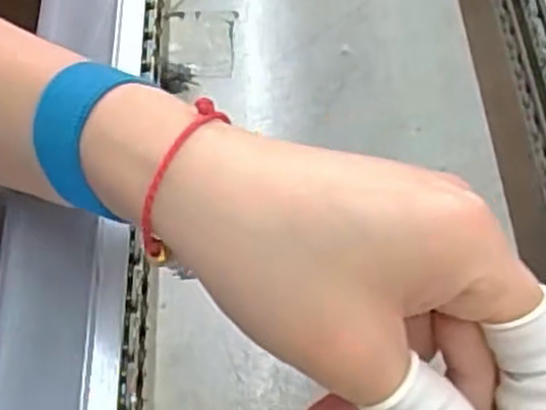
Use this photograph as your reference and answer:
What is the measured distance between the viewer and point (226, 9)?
1.618ft

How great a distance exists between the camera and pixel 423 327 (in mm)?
225

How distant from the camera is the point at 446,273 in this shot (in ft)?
0.605

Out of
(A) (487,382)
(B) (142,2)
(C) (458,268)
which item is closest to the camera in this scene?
(C) (458,268)

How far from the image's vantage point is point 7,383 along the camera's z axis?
258 millimetres

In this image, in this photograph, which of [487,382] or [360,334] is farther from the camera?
[487,382]

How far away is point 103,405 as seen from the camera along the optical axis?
0.860ft

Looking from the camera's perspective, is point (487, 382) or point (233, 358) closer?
point (487, 382)

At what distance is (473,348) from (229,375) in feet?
0.626

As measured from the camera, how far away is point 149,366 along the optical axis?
381 millimetres

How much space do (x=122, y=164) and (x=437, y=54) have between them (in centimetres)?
34.6

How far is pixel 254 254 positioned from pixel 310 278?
0.049ft

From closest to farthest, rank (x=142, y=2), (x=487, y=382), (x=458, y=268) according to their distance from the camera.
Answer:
(x=458, y=268), (x=487, y=382), (x=142, y=2)

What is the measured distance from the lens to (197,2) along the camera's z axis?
496mm

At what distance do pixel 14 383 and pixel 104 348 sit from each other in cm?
3.2

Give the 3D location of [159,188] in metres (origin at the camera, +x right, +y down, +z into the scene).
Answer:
(-0.030, -0.004, 0.195)

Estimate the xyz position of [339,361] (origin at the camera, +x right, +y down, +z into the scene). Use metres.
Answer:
(0.016, 0.038, 0.190)

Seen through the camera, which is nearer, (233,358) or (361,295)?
(361,295)

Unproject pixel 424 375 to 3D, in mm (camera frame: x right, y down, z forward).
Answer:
(39, 43, 198)

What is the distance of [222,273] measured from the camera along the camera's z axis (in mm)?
194

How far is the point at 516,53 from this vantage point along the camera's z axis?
392 millimetres

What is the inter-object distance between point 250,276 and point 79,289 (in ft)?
0.346

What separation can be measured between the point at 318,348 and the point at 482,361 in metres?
0.050
